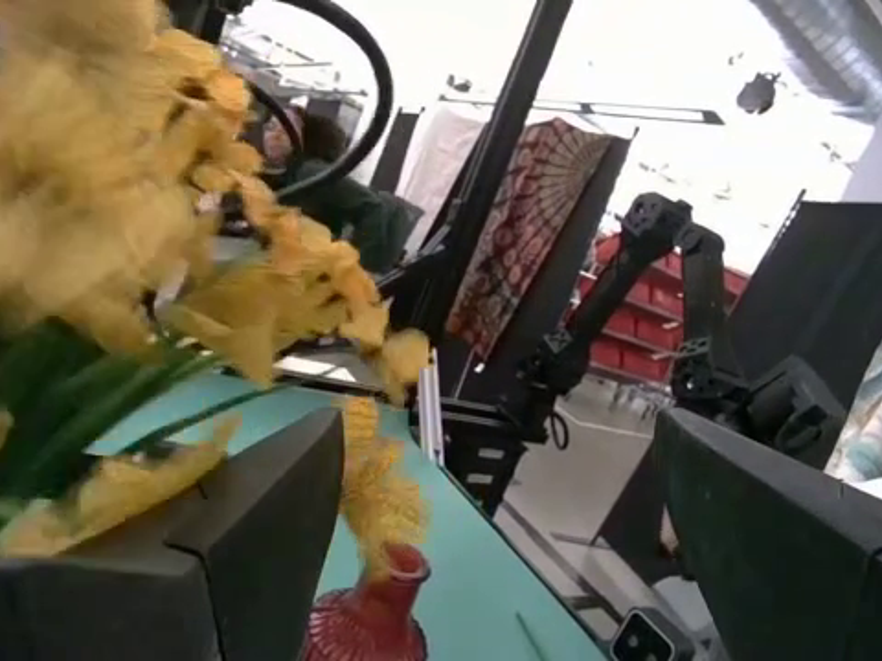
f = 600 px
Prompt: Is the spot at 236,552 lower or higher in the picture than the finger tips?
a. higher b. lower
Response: b

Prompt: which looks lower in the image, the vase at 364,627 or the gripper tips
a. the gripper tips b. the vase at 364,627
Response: b

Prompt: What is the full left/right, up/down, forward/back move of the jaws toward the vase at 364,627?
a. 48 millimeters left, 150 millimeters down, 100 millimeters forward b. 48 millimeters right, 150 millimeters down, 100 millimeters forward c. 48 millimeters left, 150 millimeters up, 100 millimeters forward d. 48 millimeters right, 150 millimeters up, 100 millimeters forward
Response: a

